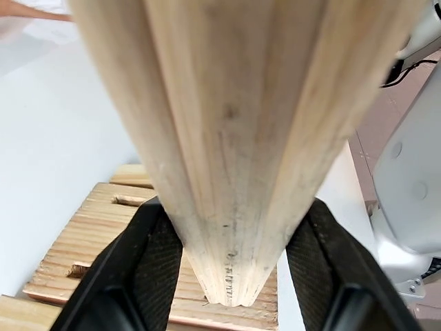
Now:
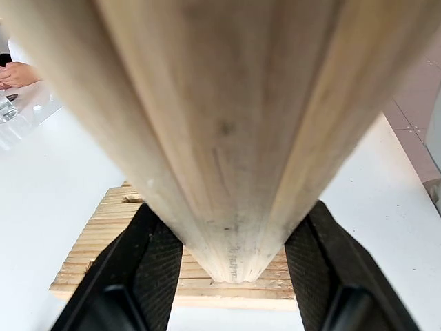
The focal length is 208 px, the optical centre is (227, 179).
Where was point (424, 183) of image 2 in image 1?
[365, 201]
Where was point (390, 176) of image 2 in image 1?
[343, 191]
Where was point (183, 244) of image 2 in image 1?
on the gripper
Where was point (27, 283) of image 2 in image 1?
[34, 239]
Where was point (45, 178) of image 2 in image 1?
[43, 142]
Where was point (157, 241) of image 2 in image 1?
on the gripper
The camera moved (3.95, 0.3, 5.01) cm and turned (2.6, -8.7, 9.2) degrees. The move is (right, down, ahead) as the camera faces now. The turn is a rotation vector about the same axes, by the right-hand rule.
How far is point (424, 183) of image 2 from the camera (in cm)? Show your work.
In image 1: (365, 201)
Lens distortion: small
With the camera's turn undone = (365, 201) rotated by (-2.6, 8.7, -9.2) degrees = (419, 186)
Parallax in x = 419 − 424 = -5 px, too small to triangulate
Depth ≈ 24.0 cm
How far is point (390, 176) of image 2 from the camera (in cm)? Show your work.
In image 1: (343, 191)
Lens distortion: small
With the camera's turn undone = (343, 191) rotated by (-2.6, 8.7, -9.2) degrees = (390, 179)
Parallax in y = 179 − 176 = 3 px, too small to triangulate
Depth ≈ 23.9 cm
